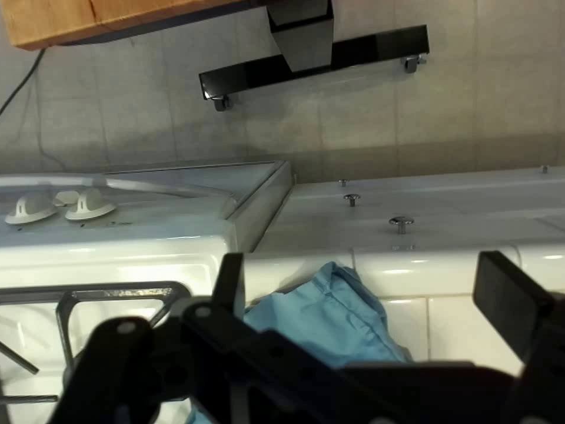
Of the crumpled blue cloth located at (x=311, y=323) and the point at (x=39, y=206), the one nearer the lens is the crumpled blue cloth located at (x=311, y=323).
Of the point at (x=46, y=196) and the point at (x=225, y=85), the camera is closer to the point at (x=46, y=196).
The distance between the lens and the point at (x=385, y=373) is 0.09 meters.
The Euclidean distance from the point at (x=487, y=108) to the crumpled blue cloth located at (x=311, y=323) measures 1.23 meters.
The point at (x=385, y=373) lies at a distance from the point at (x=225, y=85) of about 1.35 meters.
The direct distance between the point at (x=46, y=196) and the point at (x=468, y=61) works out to 1.29 meters.
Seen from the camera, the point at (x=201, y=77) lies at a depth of 1.37 meters.
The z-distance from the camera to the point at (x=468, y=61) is 1.36 meters.
